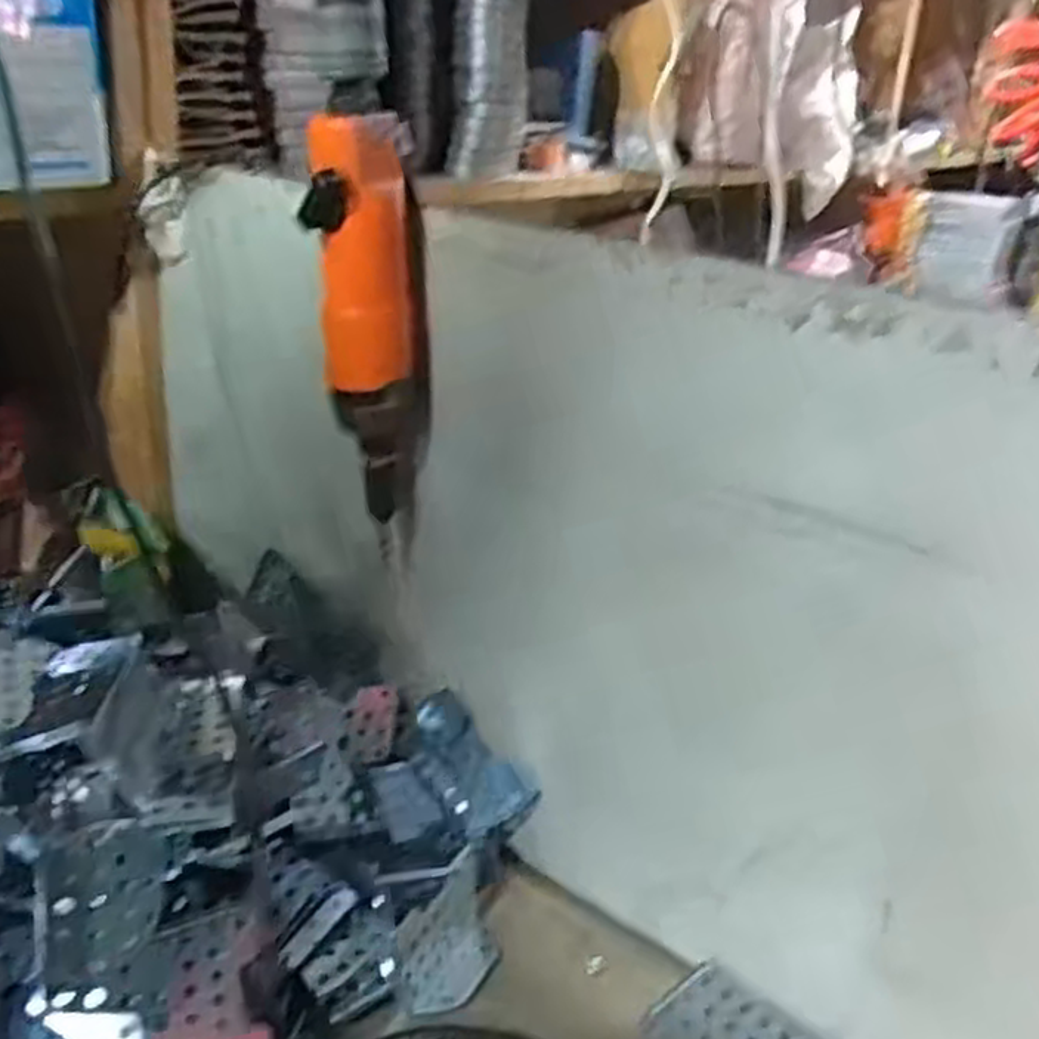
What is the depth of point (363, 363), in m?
0.465
